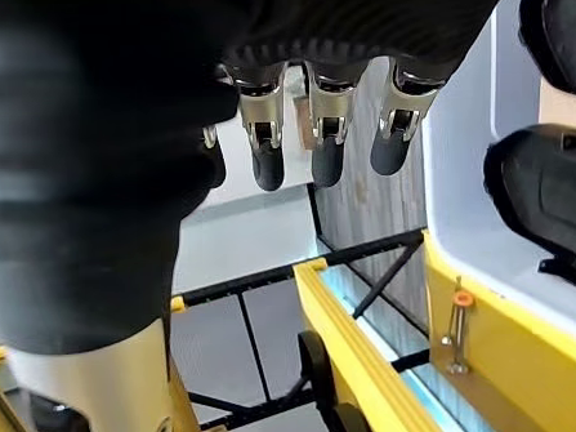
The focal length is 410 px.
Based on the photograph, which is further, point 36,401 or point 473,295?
point 473,295

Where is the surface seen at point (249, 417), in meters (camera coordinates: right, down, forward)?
(-0.111, 0.575, 1.126)

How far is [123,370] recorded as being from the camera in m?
0.070

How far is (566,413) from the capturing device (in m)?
0.683

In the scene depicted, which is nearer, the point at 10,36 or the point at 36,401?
the point at 10,36

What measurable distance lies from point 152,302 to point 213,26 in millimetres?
45

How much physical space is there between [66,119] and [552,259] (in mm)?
466

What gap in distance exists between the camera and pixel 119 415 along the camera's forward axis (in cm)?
7.3

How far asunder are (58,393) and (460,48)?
0.341ft

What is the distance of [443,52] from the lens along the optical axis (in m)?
0.091

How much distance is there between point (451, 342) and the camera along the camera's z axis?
0.990 meters

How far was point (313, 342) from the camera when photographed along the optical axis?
0.861 metres

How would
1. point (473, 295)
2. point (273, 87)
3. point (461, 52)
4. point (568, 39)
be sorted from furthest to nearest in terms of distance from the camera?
point (473, 295) > point (568, 39) > point (273, 87) > point (461, 52)

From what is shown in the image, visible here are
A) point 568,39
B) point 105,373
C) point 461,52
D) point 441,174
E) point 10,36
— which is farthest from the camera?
point 441,174

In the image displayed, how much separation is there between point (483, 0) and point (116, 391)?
98 mm

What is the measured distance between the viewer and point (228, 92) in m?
0.069

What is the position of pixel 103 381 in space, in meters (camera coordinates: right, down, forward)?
(-0.032, 0.028, 0.069)

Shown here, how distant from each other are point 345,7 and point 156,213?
1.89 inches

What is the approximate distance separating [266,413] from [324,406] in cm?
36.1

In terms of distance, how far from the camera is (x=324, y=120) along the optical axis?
0.528 ft

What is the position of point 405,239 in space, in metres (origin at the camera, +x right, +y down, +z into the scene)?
(0.303, 0.061, 1.037)

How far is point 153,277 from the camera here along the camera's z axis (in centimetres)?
6.9

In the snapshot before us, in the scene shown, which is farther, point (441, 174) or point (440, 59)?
point (441, 174)
